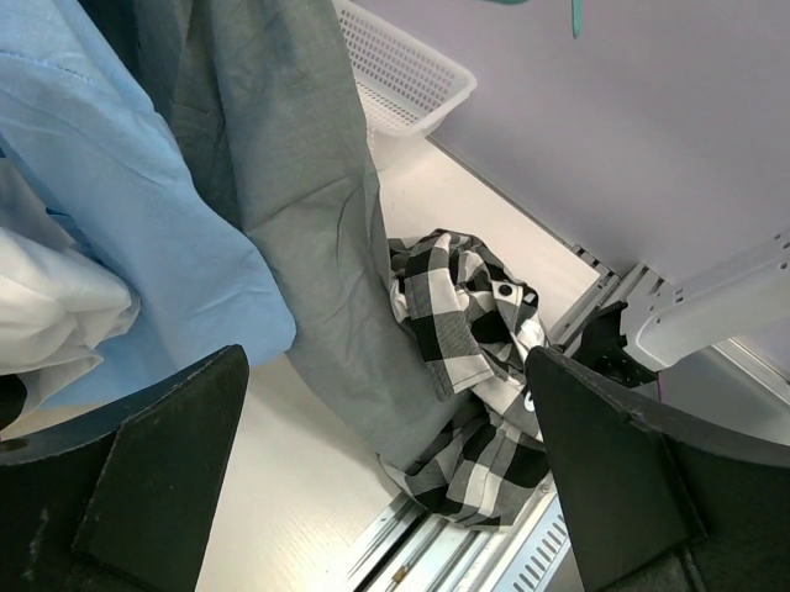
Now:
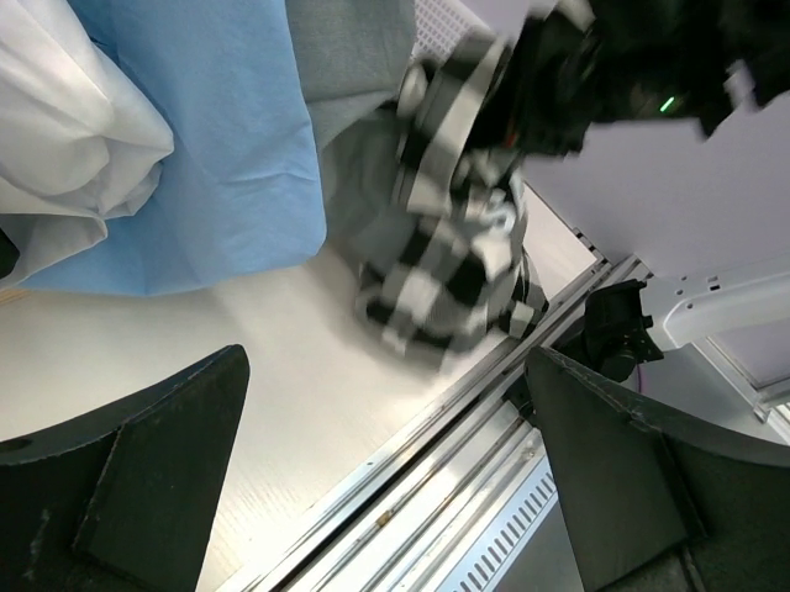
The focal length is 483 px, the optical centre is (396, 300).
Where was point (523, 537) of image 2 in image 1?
[544, 577]
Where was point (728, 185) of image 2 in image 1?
[725, 183]
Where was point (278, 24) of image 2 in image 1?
[188, 207]
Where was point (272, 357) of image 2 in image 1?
[279, 428]
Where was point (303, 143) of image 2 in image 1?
[253, 266]
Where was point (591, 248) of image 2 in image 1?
[595, 263]
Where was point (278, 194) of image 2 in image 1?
[240, 310]
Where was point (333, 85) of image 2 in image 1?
[275, 206]
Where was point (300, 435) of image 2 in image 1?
[313, 503]
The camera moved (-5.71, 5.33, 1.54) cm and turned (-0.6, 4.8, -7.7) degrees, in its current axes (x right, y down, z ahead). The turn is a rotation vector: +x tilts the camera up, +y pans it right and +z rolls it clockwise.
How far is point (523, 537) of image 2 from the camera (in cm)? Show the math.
In image 1: (544, 577)
Lens distortion: small
Corrected for the turn = (544, 577) rotated by (0.6, -4.8, 7.7) degrees = (463, 579)
Parallax in x = 463 − 523 = -60 px
Pixels from centre = 463 − 396 = 67 px
Depth = (focal length × move right − pixels from centre × move ahead) ÷ parallax = (483 × (-5.71) − 67 × 1.54) ÷ (-60) = (-2757.93 − 103.18) ÷ (-60) = -2861.11 ÷ (-60) = 47.7 cm
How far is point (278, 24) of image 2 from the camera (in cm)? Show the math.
In image 1: (188, 207)
Lens distortion: small
Corrected for the turn = (188, 207) rotated by (0.6, -4.8, 7.7) degrees = (153, 167)
Parallax in y = 167 − 24 = 143 px
Pixels from centre = 167 − 300 = -133 px
Depth = (focal length × move down − pixels from centre × move ahead) ÷ parallax = (483 × 5.33 − (-133) × 1.54) ÷ 143 = (2574.39 − (-204.82)) ÷ 143 = 2779.21 ÷ 143 = 19.4 cm
